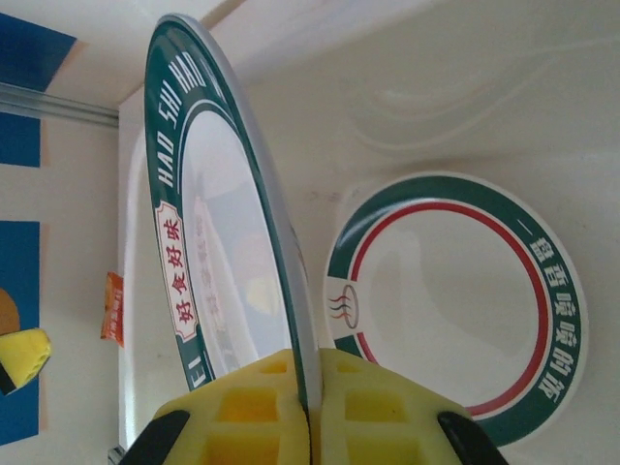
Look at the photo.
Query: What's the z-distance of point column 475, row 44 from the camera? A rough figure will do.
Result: 26 cm.
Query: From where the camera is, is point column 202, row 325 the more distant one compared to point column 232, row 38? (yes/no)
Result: No.
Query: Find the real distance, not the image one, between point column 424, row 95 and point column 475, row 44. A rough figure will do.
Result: 5 cm.
